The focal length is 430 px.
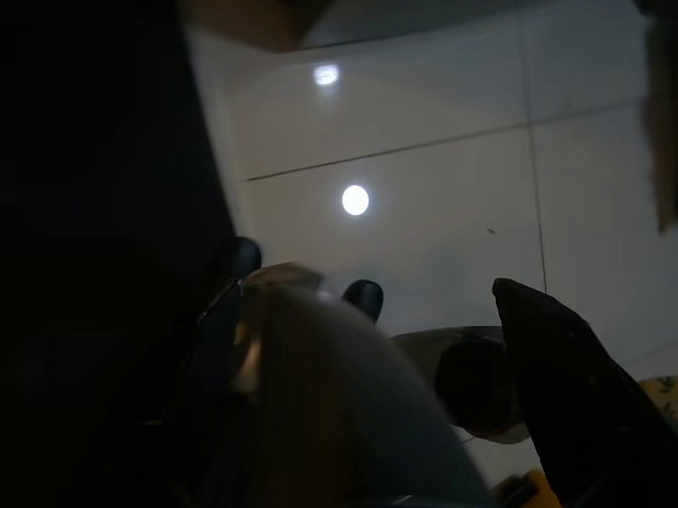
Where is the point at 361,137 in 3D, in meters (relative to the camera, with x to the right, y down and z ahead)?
(0.029, -0.178, 0.669)

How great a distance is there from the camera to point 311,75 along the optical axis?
0.631m

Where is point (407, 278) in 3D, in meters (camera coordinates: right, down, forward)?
(0.106, 0.044, 0.717)

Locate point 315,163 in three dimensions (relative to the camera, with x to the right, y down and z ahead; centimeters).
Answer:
(-4.2, -13.3, 64.9)

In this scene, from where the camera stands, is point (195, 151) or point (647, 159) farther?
point (647, 159)

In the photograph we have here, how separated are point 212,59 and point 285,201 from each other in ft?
0.704

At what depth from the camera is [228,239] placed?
0.613 meters

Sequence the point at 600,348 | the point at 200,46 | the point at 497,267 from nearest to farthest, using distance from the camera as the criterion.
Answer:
1. the point at 600,348
2. the point at 200,46
3. the point at 497,267

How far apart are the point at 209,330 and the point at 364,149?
2.020 feet

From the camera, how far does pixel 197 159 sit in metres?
0.586

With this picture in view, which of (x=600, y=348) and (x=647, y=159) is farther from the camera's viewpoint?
(x=647, y=159)

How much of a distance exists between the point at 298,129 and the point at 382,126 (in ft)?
0.451

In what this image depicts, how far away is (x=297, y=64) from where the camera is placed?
0.622 m

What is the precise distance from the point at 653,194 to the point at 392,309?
71.2 centimetres

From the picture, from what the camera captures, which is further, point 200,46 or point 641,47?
point 641,47

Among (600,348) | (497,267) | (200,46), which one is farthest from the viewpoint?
(497,267)

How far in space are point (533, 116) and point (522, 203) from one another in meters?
0.163

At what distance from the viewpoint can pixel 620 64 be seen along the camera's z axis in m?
0.903

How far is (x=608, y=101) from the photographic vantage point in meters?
0.893

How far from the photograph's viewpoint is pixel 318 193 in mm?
653

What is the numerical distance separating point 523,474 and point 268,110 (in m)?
0.840

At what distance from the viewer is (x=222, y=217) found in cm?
60.8

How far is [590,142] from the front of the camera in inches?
34.63
